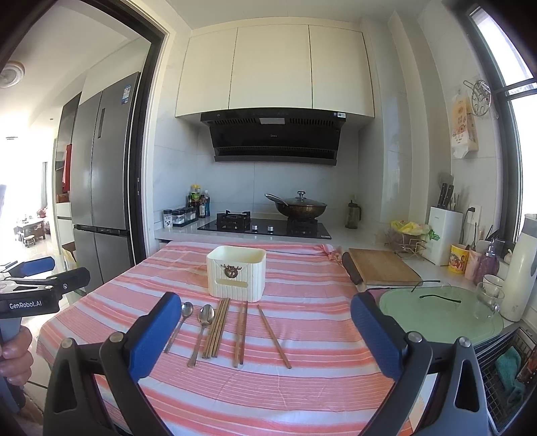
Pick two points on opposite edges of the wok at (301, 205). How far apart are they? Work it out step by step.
True size ≈ 30.1 cm
Edges: (276, 205), (327, 205)
Size in the image = 327 − 276 = 51 px
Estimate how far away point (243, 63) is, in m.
0.974
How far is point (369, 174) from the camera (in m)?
1.130
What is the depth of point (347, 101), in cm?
95.4
